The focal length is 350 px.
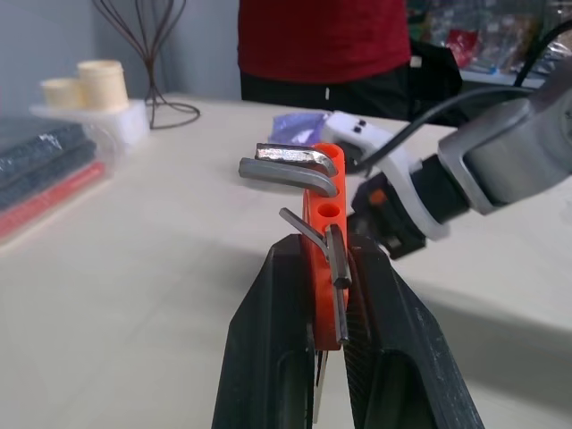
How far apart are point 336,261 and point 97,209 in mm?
381

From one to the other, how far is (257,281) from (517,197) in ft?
0.640

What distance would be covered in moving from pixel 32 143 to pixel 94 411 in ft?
0.943

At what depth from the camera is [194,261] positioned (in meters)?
0.312

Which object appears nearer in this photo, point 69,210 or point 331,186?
point 331,186

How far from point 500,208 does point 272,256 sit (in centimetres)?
19.3

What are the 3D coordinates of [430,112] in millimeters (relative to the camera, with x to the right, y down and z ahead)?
(93, -68, 229)

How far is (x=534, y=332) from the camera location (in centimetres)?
24.9

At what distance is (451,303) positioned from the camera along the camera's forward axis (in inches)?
10.59

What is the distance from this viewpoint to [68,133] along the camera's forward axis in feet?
1.281

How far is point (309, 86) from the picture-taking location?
30.64 inches

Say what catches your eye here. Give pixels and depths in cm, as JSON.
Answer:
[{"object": "holder", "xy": [323, 210], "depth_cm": 8.4}]

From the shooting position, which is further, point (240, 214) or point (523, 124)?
point (240, 214)

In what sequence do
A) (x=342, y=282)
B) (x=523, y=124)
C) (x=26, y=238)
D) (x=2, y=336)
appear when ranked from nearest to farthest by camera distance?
(x=342, y=282) → (x=523, y=124) → (x=2, y=336) → (x=26, y=238)

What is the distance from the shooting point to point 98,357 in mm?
228

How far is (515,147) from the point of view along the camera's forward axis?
19.5 centimetres

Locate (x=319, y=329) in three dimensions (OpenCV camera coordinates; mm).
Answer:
(7, 23, 70)

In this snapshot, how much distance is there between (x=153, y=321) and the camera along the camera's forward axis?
25.4cm
